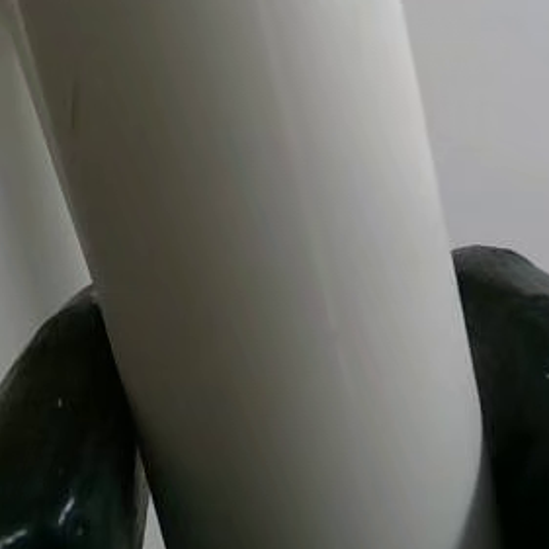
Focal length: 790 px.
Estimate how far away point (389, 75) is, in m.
0.07
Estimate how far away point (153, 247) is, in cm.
6.3
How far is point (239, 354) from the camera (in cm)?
6.2
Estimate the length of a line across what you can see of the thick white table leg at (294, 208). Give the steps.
Physical size ≈ 3.1 cm
Opposite edges: (85, 251), (434, 180)
Apparent size = √((434 - 85)² + (251 - 180)²) = 356 px
